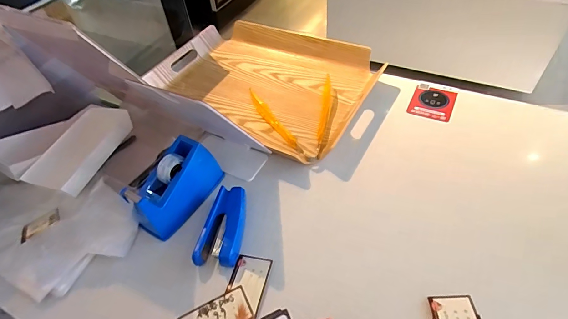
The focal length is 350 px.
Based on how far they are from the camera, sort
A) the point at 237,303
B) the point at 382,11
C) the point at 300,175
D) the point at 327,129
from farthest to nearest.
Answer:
the point at 382,11, the point at 327,129, the point at 300,175, the point at 237,303

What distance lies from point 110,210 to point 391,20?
188.1cm

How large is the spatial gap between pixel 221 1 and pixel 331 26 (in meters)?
0.915

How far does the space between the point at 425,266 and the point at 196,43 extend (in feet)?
2.163

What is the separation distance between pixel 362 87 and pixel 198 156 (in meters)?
0.359

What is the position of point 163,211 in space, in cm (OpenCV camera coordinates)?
(-16.6, 7.1, 47.6)

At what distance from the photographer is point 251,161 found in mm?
606

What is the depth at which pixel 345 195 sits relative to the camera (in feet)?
1.745

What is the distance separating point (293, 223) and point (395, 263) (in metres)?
0.148

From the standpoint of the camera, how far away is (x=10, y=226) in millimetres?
523

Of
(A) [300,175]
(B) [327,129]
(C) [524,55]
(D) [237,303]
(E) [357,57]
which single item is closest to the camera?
(D) [237,303]

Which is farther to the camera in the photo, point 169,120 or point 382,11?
point 382,11

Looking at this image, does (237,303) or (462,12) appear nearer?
(237,303)

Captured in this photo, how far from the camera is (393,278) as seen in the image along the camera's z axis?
0.439 meters

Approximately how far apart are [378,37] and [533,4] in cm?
73.2

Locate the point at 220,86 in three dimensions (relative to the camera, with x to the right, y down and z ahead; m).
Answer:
(-0.134, -0.153, 0.725)

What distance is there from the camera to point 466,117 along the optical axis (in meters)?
0.610

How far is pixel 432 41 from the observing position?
1932mm

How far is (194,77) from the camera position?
759 millimetres

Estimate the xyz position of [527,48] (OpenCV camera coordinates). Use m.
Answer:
(1.178, -0.536, 1.674)

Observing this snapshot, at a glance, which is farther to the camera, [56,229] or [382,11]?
[382,11]

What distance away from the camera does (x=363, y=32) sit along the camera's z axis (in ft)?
6.617

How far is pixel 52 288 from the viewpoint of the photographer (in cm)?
45.4
